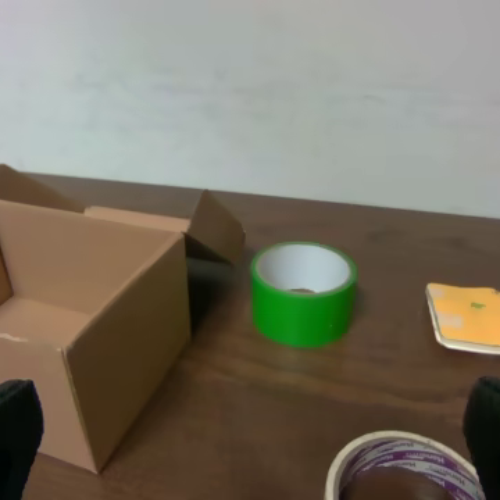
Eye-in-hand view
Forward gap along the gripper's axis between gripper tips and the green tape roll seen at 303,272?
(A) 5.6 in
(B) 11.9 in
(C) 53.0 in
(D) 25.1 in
(B) 11.9 in
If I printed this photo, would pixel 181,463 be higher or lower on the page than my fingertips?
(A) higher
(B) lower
(B) lower
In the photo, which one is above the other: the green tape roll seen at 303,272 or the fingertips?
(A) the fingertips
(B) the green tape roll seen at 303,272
(B) the green tape roll seen at 303,272
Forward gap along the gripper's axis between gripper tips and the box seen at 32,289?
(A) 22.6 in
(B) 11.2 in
(B) 11.2 in
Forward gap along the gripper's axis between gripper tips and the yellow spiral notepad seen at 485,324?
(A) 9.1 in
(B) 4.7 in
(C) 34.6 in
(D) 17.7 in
(A) 9.1 in
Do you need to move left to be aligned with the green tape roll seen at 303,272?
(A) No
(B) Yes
(A) No
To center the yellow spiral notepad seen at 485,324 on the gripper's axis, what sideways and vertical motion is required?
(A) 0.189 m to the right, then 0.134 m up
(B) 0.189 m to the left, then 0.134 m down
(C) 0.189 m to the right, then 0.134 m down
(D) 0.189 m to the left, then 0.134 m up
(C) 0.189 m to the right, then 0.134 m down
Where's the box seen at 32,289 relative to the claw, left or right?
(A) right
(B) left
(B) left
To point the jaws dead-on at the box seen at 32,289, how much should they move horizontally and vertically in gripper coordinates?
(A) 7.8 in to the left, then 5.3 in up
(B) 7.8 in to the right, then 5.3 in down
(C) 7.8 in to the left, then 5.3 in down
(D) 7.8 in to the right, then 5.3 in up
(C) 7.8 in to the left, then 5.3 in down
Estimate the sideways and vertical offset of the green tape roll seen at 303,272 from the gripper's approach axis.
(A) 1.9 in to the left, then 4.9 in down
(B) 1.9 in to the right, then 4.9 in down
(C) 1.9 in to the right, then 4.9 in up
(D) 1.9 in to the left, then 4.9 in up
(B) 1.9 in to the right, then 4.9 in down
